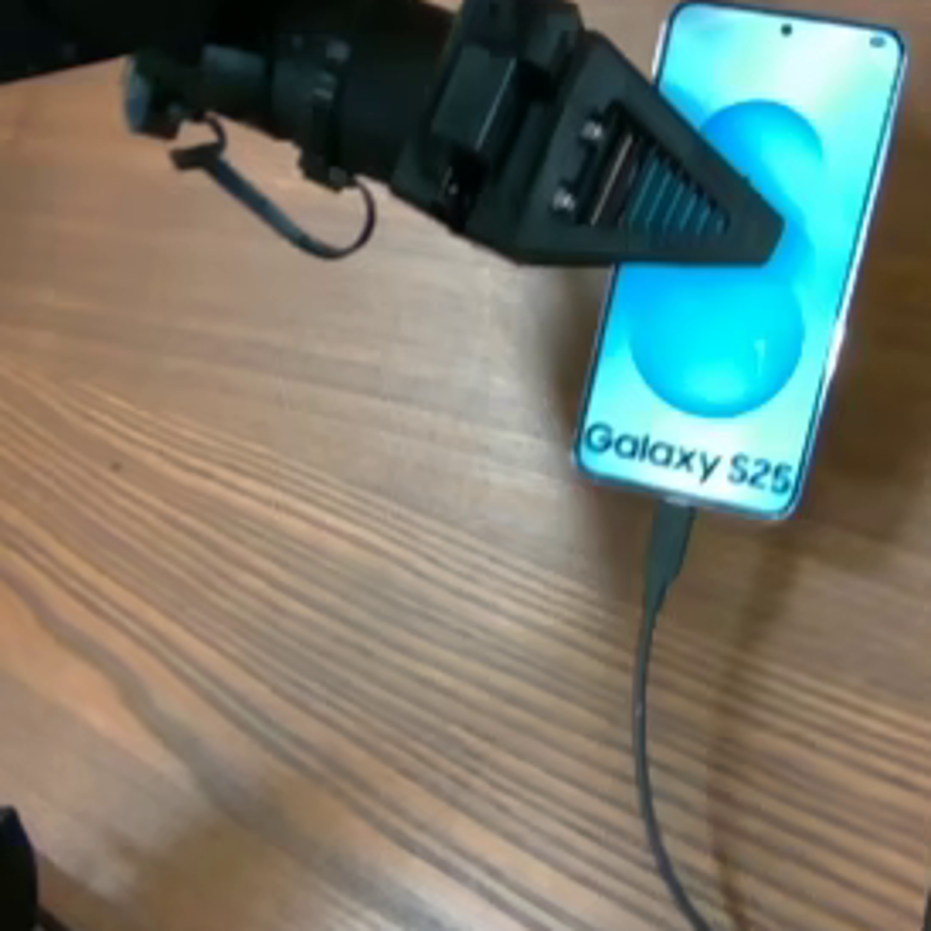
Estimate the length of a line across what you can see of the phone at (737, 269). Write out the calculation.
True size: about 14.6 cm
Endpoints: (688, 502), (791, 13)
Apparent size = sqrt((791 - 688)^2 + (502 - 13)^2) = 500 px
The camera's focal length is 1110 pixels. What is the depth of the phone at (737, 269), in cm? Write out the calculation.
Distance = focal length * true size / apparent size = 1110 * 14.6 / 500 = 32.4 cm
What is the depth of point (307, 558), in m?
0.47
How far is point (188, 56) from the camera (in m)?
0.30
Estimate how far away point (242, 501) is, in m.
0.50
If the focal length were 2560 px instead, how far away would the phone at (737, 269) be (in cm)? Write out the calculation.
Distance = focal length * true size / apparent size = 2560 * 14.6 / 500 = 74.8 cm
